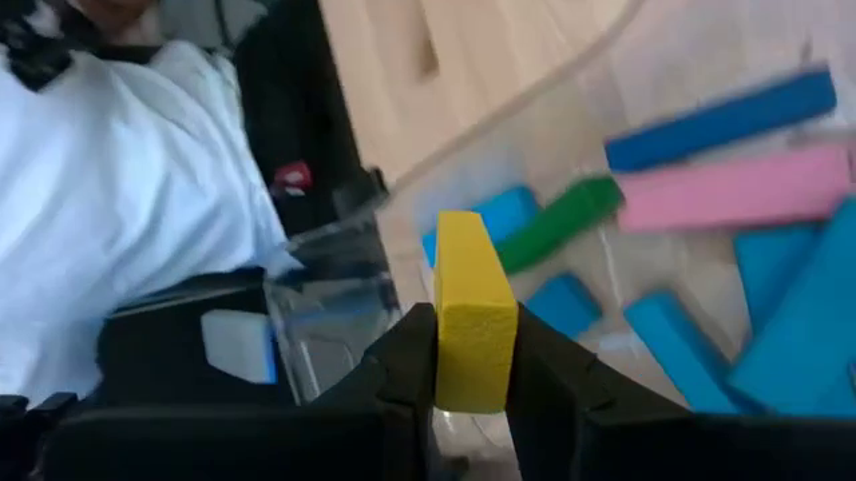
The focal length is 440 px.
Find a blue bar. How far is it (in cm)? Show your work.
Pixel: (722, 120)
Edge pixels: (714, 103), (727, 143)
Size in pixels = √((727 - 714)² + (143 - 103)²) = 42 px
True size ≈ 1.5 cm
Depth = focal length · true size / size in pixels = 440 · 1.5 / 42 = 15.7 cm
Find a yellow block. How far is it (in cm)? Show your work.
Pixel: (471, 314)
Edge pixels: (436, 312), (518, 312)
Size in pixels = 518 - 436 = 82 px
True size ≈ 1.6 cm
Depth = focal length · true size / size in pixels = 440 · 1.6 / 82 = 8.6 cm
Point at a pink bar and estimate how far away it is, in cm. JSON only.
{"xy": [736, 187], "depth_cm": 15.9}
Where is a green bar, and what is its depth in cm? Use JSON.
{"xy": [562, 221], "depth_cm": 20.3}
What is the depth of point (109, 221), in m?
0.59
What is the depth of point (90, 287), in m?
0.61
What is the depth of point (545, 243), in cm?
21.2
